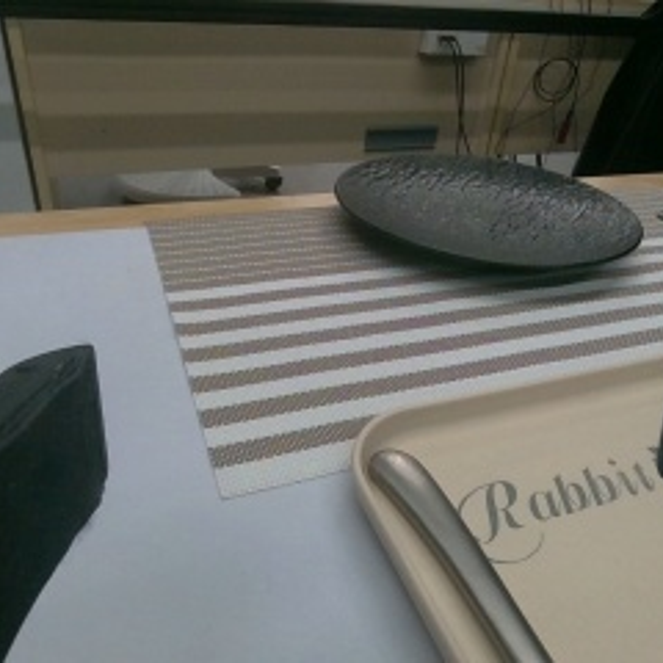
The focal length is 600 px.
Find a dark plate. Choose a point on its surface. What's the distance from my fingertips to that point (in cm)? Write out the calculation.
Where the fingertips would meet: at (371, 365), depth ≈ 11.2 cm
Dark plate: at (487, 211), depth ≈ 43.3 cm
Ahead = object depth - fingertip depth = 43.3 - 11.2 = 32.1 cm
Right of the fingertips ≈ 11.5 cm
Down from the fingertips ≈ -9.2 cm
Total distance = sqrt(ahead^2 + right^2 + down^2) = sqrt(32.1^2 + 11.5^2 + (-9.2)^2) = 35.3 cm
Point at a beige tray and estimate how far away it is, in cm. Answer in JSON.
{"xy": [625, 587], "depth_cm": 18.4}
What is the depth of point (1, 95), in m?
1.170
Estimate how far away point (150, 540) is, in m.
0.189
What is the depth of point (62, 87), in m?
1.222
